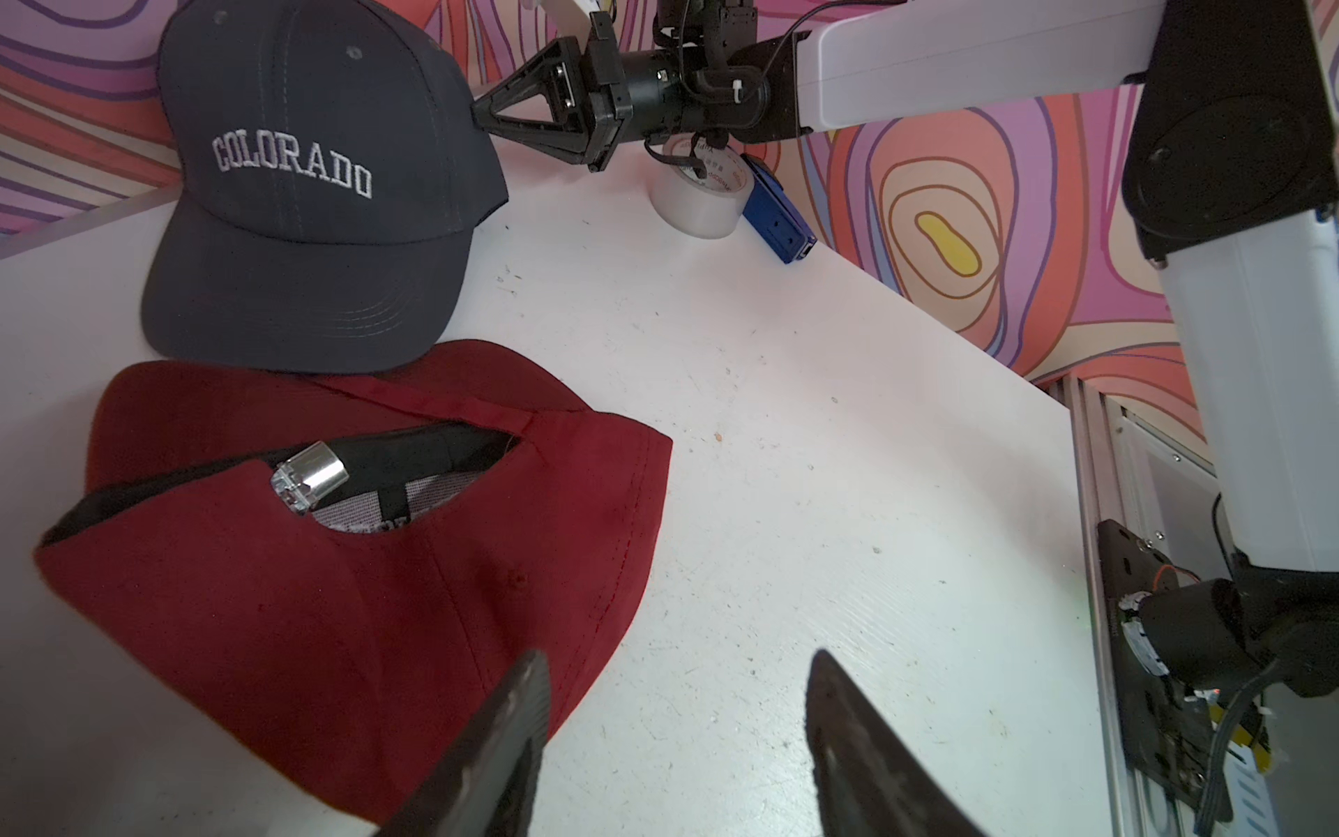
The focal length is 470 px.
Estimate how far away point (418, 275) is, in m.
0.312
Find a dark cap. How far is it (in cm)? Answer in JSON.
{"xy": [341, 169], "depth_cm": 28.1}
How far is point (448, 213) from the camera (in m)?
0.331
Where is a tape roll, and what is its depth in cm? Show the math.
Pixel: (699, 204)
Edges: (659, 170), (744, 206)
Apparent span = sqrt((744 - 659)^2 + (206 - 170)^2) = 92 px
Actual span ≈ 8.8 cm
Depth = focal length * actual span / apparent span = 470 * 8.8 / 92 = 45.0 cm
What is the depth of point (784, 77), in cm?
32.5
